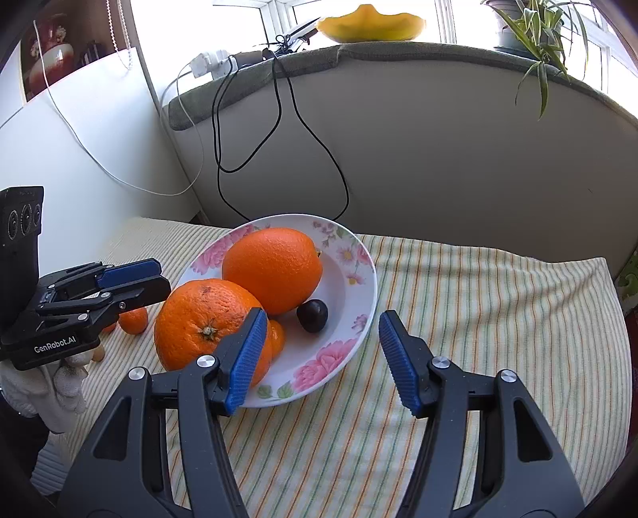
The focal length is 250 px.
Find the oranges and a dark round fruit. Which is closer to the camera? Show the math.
Oranges: pixel (199, 319), depth: about 11.1 cm
Dark round fruit: pixel (312, 316), depth: about 16.8 cm
Compare the depths: 11.1 < 16.8
Answer: oranges
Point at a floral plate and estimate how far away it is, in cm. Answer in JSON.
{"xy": [359, 287], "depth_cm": 17.4}
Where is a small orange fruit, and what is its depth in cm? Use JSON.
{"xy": [278, 337], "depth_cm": 15.0}
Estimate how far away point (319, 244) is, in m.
0.221
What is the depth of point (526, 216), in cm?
32.4
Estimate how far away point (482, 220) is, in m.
0.373
